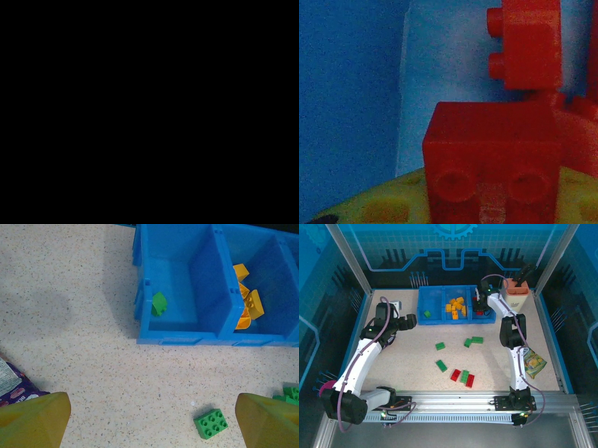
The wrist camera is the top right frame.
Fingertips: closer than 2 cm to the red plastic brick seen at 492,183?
No.
